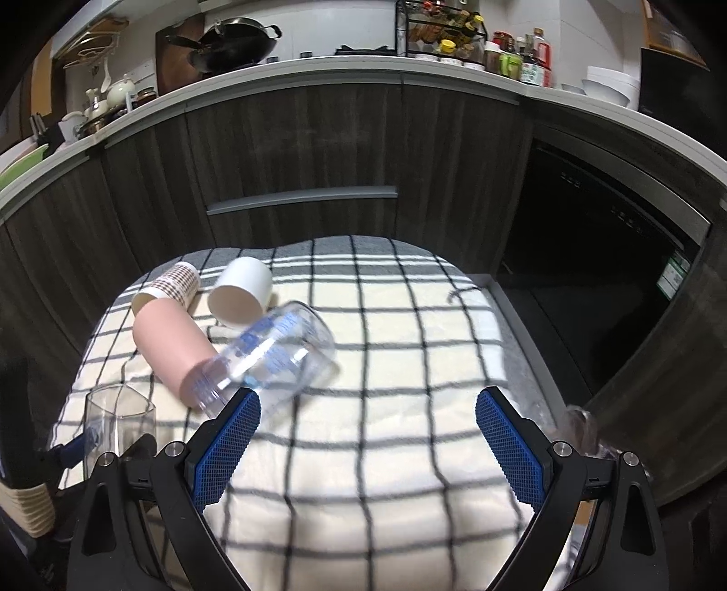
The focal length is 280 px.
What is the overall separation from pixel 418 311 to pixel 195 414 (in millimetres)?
269

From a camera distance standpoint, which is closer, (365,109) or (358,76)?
(358,76)

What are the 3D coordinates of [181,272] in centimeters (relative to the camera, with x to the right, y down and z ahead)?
(-24.2, -5.1, 30.4)

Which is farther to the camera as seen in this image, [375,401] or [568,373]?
[568,373]

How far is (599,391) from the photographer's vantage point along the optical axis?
1.587ft

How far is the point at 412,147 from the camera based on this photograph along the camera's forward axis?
2.229 feet

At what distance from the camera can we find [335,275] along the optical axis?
1.219 feet

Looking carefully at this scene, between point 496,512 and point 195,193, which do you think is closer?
point 496,512

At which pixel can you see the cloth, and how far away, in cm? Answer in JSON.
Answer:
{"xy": [386, 364], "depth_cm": 27.2}

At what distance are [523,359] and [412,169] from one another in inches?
28.24

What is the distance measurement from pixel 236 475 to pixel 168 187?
863mm

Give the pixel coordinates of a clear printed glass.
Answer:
(277, 359)

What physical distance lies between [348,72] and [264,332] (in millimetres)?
688

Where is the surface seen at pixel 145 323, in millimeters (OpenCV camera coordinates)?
(-222, 11, 214)

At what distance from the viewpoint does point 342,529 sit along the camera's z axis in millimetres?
160

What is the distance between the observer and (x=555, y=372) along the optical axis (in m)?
0.672

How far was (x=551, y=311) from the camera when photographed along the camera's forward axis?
689 millimetres

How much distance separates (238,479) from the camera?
183mm

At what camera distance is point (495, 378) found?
25.7 cm

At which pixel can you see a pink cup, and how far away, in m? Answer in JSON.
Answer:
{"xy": [175, 348], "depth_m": 0.206}

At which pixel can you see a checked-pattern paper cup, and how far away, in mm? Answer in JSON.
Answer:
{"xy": [171, 284], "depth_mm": 278}

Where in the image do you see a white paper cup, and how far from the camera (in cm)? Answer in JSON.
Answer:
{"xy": [241, 293], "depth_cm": 26.5}
